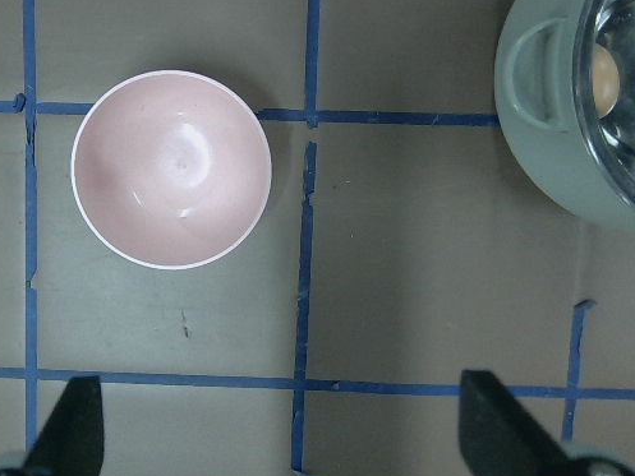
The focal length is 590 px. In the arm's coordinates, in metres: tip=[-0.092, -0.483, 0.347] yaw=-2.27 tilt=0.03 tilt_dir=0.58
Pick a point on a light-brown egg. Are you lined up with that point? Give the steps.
Light-brown egg: at (603, 66)
Spot straight below the gripper: (258, 218)
Offset right in the image ≈ 0.246 m
Offset up in the image ≈ 0.109 m
Image right, in the arm's axes = (cos(yaw), sin(yaw)) = (cos(-2.27), sin(-2.27)) = (-0.644, -0.765)
Image up, in the arm's axes = (-sin(yaw), cos(yaw)) = (0.765, -0.644)
Move = offset right × image right + offset up × image up = 0.246 × (-0.644, -0.765) + 0.109 × (0.765, -0.644) = (-0.075, -0.258) m
Target = tip + move = (-0.092, -0.483) + (-0.075, -0.258) = (-0.167, -0.741) m
Distance to move = √((-0.075)² + (-0.258)²) = 0.269 m
Lined up (within 0.02 m)? 0.269 ≥ 0.02, so no
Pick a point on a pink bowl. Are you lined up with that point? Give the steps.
Pink bowl: at (171, 169)
Spot straight below the gripper: (258, 218)
Offset right in the image ≈ -0.072 m
Offset up in the image ≈ 0.032 m
Image right, in the arm's axes = (cos(yaw), sin(yaw)) = (cos(-2.27), sin(-2.27)) = (-0.644, -0.765)
Image up, in the arm's axes = (-sin(yaw), cos(yaw)) = (0.765, -0.644)
Move = offset right × image right + offset up × image up = -0.072 × (-0.644, -0.765) + 0.032 × (0.765, -0.644) = (0.071, 0.034) m
Target = tip + move = (-0.092, -0.483) + (0.071, 0.034) = (-0.021, -0.449) m
Distance to move = √(0.071² + 0.034²) = 0.079 m
Lined up (within 0.02 m)? 0.079 ≥ 0.02, so no
